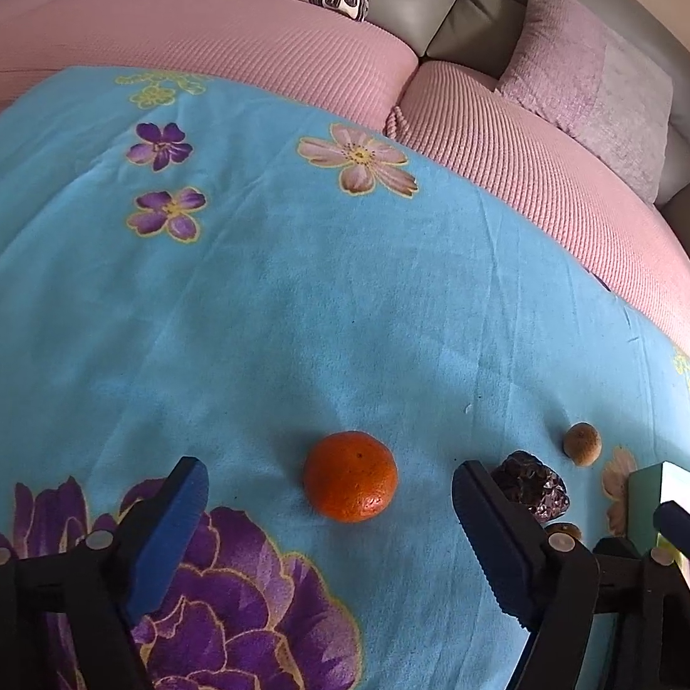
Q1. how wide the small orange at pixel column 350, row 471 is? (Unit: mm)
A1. The width of the small orange at pixel column 350, row 471 is 34 millimeters.

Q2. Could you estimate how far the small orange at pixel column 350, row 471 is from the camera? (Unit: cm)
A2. Along the camera's viewing axis, the small orange at pixel column 350, row 471 is 12.8 centimeters out.

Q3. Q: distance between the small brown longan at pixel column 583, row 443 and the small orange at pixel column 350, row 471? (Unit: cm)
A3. In the real scene, the small brown longan at pixel column 583, row 443 and the small orange at pixel column 350, row 471 are separated by 14.8 centimeters, point to point.

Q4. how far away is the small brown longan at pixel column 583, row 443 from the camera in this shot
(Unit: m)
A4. The z-distance from the camera to the small brown longan at pixel column 583, row 443 is 0.180 meters.

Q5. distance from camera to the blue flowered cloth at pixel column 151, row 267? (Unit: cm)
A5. The depth of the blue flowered cloth at pixel column 151, row 267 is 15.9 centimeters.

